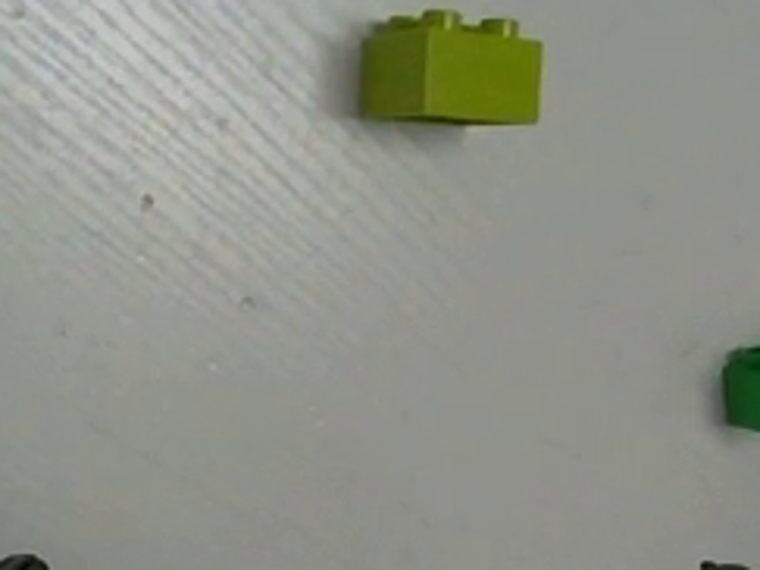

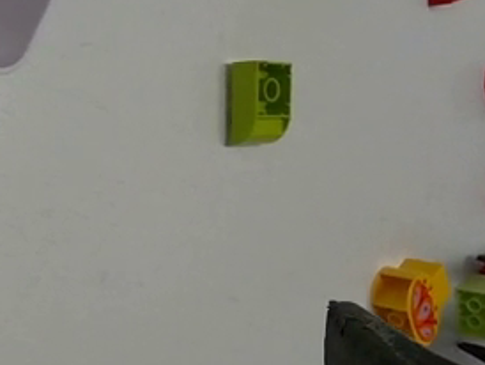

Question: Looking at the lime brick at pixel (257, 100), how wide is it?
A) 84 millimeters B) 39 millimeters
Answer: B

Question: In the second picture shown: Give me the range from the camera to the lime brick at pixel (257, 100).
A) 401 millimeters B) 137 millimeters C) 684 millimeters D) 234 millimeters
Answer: A

